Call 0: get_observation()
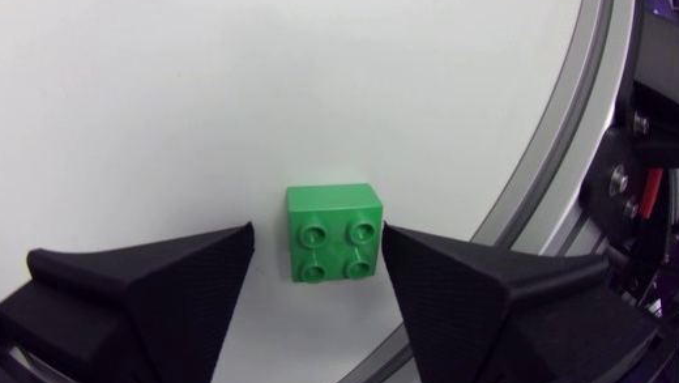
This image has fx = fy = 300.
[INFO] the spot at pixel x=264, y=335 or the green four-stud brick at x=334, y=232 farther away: The spot at pixel x=264, y=335.
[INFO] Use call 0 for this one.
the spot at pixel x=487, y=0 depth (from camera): 3.7 inches.
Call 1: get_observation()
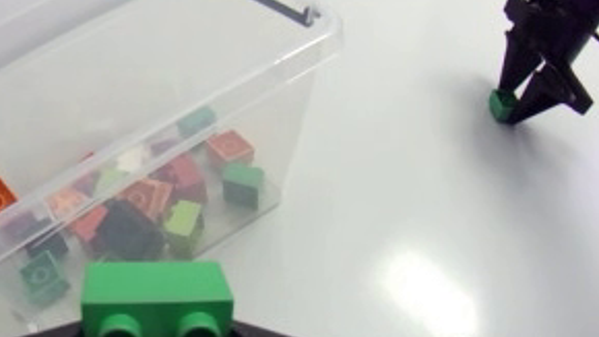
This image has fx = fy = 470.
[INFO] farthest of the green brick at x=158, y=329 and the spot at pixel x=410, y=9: The spot at pixel x=410, y=9.
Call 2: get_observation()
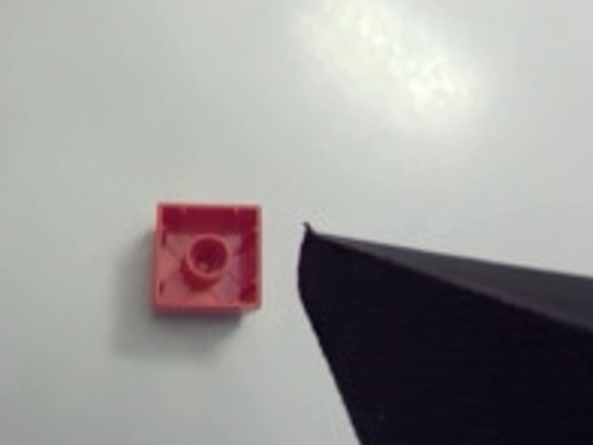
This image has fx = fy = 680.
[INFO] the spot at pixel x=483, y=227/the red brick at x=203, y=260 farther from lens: The spot at pixel x=483, y=227.
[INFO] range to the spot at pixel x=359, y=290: 3.9 inches.
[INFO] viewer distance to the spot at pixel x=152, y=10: 9.6 inches.
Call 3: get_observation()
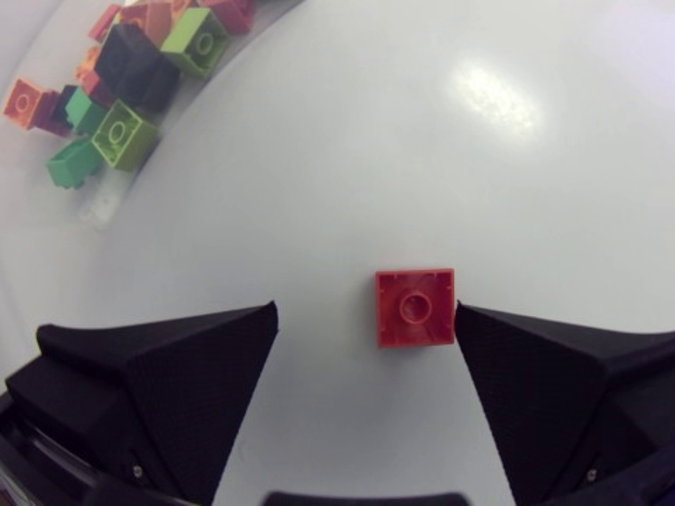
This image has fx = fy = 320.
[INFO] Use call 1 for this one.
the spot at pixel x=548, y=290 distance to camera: 14.9 inches.
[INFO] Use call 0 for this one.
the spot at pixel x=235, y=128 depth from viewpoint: 3.9 inches.
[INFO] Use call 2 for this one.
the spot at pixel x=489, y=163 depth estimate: 10.1 inches.
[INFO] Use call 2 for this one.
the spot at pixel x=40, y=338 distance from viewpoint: 8.1 inches.
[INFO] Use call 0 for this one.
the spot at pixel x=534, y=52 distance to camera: 4.2 inches.
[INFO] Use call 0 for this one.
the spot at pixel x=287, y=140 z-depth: 4.1 inches.
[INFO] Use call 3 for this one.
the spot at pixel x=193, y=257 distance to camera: 6.4 inches.
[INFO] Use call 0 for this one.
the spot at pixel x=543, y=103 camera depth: 4.6 inches.
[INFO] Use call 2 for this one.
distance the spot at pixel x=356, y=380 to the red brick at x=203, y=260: 4.5 inches.
